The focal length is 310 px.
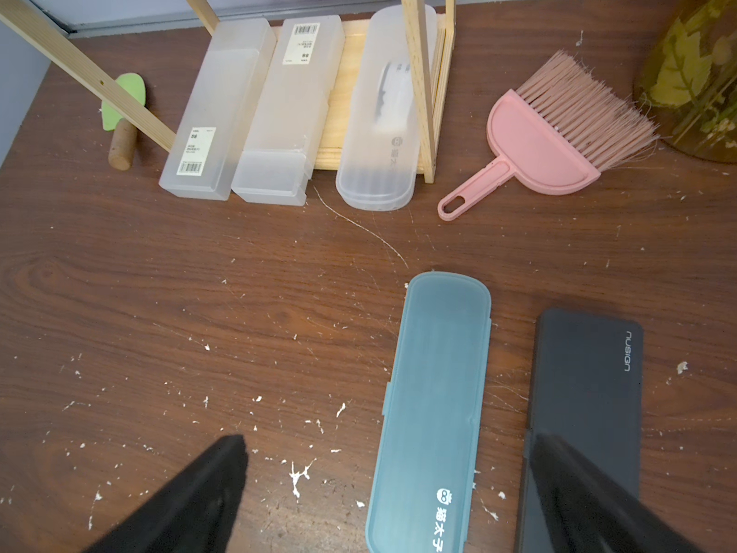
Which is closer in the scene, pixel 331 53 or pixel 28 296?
pixel 331 53

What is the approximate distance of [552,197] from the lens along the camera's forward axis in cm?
29.5

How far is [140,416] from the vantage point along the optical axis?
328 mm

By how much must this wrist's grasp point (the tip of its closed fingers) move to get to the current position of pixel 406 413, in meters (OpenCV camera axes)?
(0.029, 0.055, 0.161)

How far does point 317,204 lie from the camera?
0.355 meters

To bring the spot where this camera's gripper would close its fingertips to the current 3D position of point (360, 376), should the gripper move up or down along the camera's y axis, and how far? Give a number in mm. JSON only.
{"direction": "down", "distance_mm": 35}

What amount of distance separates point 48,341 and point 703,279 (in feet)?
2.254

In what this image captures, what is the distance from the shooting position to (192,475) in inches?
2.98

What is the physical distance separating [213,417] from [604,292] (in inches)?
14.84

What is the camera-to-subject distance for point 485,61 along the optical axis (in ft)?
1.172

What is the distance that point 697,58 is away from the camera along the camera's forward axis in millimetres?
250

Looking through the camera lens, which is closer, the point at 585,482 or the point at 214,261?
the point at 585,482

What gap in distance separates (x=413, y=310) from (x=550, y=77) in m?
0.273

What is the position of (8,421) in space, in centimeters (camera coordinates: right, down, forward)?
(-41.8, 15.7, 36.6)

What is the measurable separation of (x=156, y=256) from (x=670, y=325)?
0.528 m

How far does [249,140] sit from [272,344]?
0.666 ft

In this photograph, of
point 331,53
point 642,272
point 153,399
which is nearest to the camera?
point 642,272

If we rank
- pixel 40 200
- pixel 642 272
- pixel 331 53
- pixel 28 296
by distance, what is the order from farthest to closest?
pixel 40 200, pixel 28 296, pixel 331 53, pixel 642 272

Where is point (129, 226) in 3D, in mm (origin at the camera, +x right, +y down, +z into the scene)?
(-315, -62, 413)

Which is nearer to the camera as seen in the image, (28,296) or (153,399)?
(153,399)

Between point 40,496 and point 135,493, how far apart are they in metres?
0.120

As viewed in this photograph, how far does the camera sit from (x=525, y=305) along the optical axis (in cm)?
27.4

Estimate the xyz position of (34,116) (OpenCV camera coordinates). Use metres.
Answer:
(-0.570, -0.253, 0.539)

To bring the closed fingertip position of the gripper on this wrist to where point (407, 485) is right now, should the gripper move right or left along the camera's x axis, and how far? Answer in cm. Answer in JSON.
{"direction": "right", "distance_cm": 2.8}

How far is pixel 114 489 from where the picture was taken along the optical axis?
1.024 feet

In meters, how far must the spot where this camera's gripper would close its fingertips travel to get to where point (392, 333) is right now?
0.199

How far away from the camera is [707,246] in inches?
10.02
